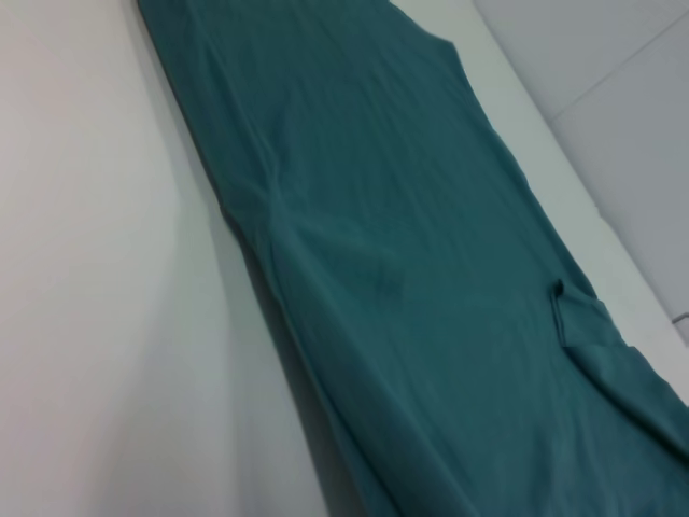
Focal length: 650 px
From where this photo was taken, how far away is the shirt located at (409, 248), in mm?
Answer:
roughly 435 mm
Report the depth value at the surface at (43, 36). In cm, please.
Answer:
roughly 29.7 cm
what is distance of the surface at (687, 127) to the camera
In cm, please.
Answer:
roughly 95.9 cm
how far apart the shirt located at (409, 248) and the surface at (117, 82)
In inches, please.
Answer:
roughly 8.2 in
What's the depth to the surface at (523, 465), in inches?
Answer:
roughly 15.2 in
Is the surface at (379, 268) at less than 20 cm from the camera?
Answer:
no
